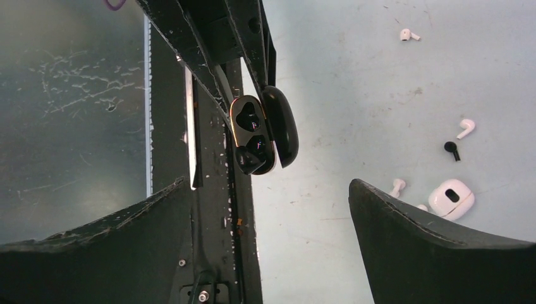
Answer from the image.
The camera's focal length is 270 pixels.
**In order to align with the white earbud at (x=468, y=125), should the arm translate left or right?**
right

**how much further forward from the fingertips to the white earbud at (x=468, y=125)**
0.192m

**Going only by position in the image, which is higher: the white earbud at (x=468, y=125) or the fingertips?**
the white earbud at (x=468, y=125)

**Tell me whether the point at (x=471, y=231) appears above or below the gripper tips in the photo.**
below

